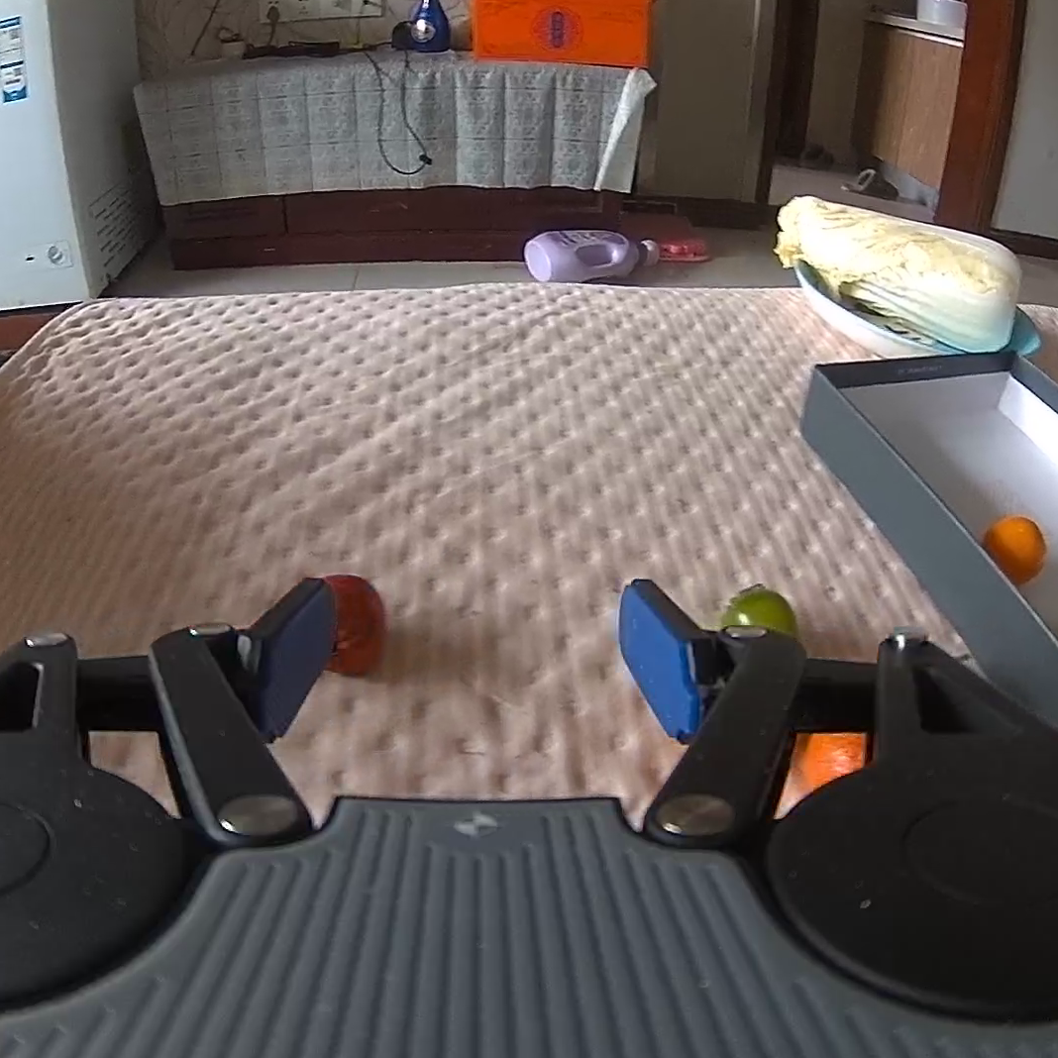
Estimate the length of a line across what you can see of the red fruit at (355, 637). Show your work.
Physical size ~ 3.5 cm
Edge pixels: (353, 576), (357, 677)
Size in pixels = sqrt((357 - 353)**2 + (677 - 576)**2) = 101 px
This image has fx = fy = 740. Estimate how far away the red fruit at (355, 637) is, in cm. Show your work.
Depth = focal length * physical size / size in pixels = 740 * 3.5 / 101 = 25.6 cm
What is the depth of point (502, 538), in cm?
30.6
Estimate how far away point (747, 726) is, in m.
0.074
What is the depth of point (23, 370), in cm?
41.3
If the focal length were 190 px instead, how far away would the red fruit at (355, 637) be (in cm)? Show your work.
Depth = focal length * physical size / size in pixels = 190 * 3.5 / 101 = 6.6 cm
